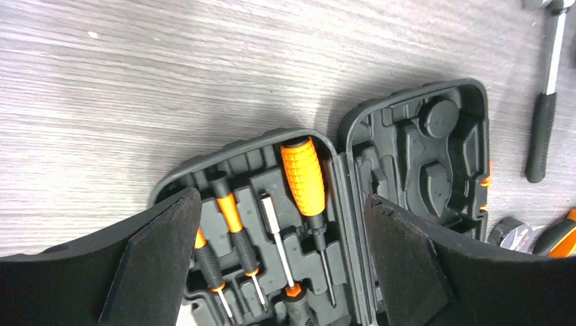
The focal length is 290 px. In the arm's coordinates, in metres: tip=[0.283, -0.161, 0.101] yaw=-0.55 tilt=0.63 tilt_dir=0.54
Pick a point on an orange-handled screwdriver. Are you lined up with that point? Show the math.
Orange-handled screwdriver: pixel (204, 255)
Where the gripper would land if lowered vertically: (250, 158)
Offset right in the image ~ -0.040 m
Offset up in the image ~ -0.071 m
Image right, in the arm's axes = (cos(yaw), sin(yaw)) = (cos(-0.55), sin(-0.55)) = (0.853, -0.523)
Image up, in the arm's axes = (-sin(yaw), cos(yaw)) = (0.523, 0.853)
Move = offset right * image right + offset up * image up = -0.040 * (0.853, -0.523) + (-0.071) * (0.523, 0.853) = (-0.071, -0.040) m
Goal = tip + move = (0.283, -0.161) + (-0.071, -0.040) = (0.212, -0.201) m
Length of the move = sqrt((-0.071)**2 + (-0.040)**2) = 0.081 m
Lined up (within 0.02 m)? 0.081 >= 0.02, so no
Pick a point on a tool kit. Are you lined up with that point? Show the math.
Tool kit: pixel (280, 272)
Where the gripper would land if lowered vertically: (250, 158)
Offset right in the image ~ 0.021 m
Offset up in the image ~ -0.103 m
Image right, in the arm's axes = (cos(yaw), sin(yaw)) = (cos(-0.55), sin(-0.55)) = (0.853, -0.523)
Image up, in the arm's axes = (-sin(yaw), cos(yaw)) = (0.523, 0.853)
Move = offset right * image right + offset up * image up = 0.021 * (0.853, -0.523) + (-0.103) * (0.523, 0.853) = (-0.036, -0.099) m
Goal = tip + move = (0.283, -0.161) + (-0.036, -0.099) = (0.247, -0.260) m
Length of the move = sqrt((-0.036)**2 + (-0.099)**2) = 0.105 m
Lined up (within 0.02 m)? 0.105 >= 0.02, so no
